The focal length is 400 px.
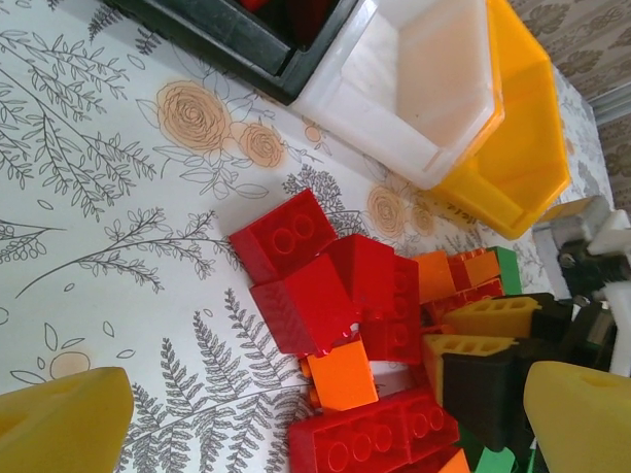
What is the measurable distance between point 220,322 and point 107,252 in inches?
2.31

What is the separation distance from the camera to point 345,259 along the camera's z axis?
216 mm

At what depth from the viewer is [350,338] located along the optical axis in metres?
0.208

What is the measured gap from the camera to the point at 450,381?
21.5 cm

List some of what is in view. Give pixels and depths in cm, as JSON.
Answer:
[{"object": "orange brick", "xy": [341, 374], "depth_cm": 20.0}]

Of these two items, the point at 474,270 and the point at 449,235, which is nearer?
the point at 474,270

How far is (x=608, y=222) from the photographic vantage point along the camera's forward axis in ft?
0.565

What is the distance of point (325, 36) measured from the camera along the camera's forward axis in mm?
201

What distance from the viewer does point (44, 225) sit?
0.513 ft

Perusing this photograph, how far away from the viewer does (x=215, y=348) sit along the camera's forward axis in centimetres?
18.7

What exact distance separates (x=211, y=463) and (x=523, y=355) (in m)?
0.151

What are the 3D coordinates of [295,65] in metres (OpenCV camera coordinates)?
(-0.010, -0.087, 0.204)

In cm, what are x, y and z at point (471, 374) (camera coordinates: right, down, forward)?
(8.0, 7.0, 20.2)

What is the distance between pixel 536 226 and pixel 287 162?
13.9cm

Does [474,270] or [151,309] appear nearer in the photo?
[151,309]

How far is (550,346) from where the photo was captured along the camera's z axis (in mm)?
189

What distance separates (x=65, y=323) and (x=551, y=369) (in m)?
0.161

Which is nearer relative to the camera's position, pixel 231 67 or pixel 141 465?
pixel 141 465
